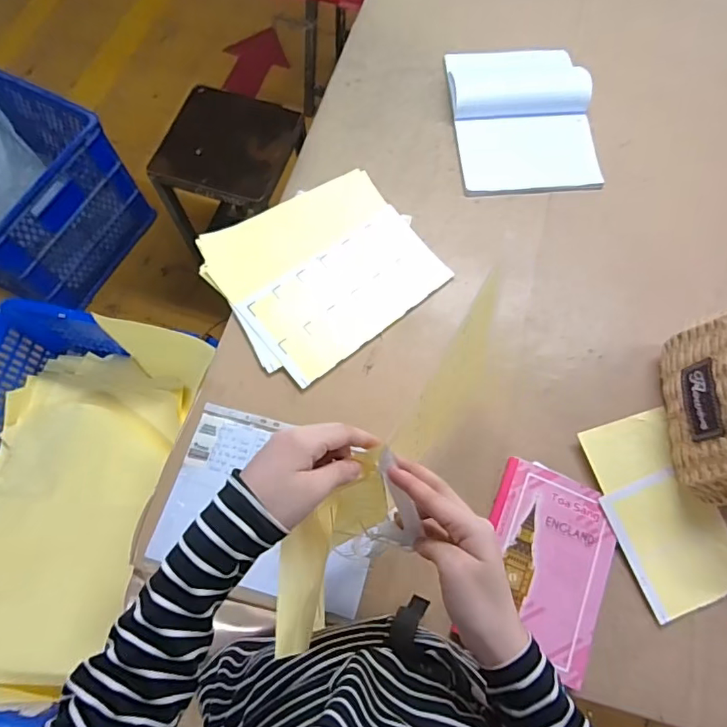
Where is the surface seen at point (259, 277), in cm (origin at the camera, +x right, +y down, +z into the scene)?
(-16.4, -13.7, 82.7)

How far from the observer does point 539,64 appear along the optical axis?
37.76 inches

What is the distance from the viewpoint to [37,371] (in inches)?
38.51

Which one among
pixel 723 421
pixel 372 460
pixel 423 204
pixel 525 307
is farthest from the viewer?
pixel 423 204

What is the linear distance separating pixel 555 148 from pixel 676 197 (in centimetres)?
24.1

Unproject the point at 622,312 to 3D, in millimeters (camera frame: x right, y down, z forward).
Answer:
(425, -83, 818)

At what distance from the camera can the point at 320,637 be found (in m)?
0.472

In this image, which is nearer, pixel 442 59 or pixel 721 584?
pixel 721 584

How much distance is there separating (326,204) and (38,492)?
680 millimetres

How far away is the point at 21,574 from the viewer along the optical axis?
810 mm

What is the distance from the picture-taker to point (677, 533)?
688 millimetres

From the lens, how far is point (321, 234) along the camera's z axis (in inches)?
33.70

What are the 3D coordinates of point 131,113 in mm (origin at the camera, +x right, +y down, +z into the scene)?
(-769, -832, 1739)

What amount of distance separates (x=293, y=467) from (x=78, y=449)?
70.0 cm

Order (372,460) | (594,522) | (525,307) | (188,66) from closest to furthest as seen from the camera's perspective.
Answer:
(372,460) → (594,522) → (525,307) → (188,66)

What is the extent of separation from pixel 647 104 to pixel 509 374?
623 mm

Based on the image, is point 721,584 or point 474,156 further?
point 474,156

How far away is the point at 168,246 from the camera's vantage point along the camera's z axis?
156.6cm

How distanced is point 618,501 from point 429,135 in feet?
2.283

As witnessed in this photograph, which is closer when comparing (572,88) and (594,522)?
(594,522)

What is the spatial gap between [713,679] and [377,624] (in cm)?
48.5

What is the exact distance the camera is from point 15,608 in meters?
0.790

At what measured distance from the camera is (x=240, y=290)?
0.816 meters
